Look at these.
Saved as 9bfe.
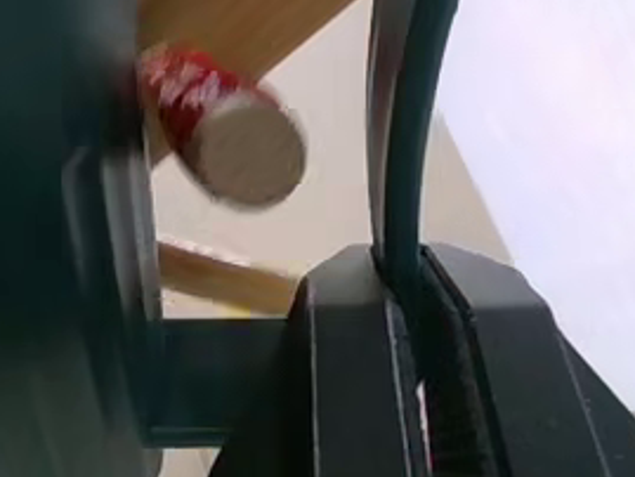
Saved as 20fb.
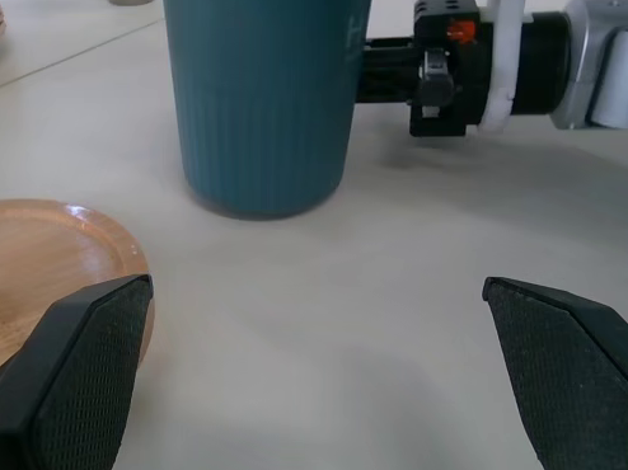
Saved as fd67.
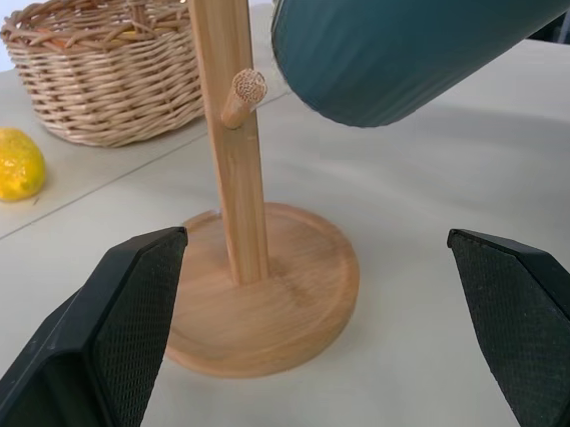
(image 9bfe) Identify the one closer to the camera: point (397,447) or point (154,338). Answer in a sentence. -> Point (397,447) is nearer.
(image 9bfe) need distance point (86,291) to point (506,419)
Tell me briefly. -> Around 3.7cm.
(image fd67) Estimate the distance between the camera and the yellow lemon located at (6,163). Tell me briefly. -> Somewhere near 29.7cm.
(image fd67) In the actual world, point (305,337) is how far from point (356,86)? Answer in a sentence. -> The distance is about 12.7cm.
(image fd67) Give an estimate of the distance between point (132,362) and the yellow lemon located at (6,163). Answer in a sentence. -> I'd say 29.9cm.
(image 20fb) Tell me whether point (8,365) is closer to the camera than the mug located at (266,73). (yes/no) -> Yes.
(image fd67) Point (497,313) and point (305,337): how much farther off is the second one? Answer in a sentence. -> It's 11.7cm farther away.
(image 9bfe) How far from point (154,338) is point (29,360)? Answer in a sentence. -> The distance is about 2.5cm.
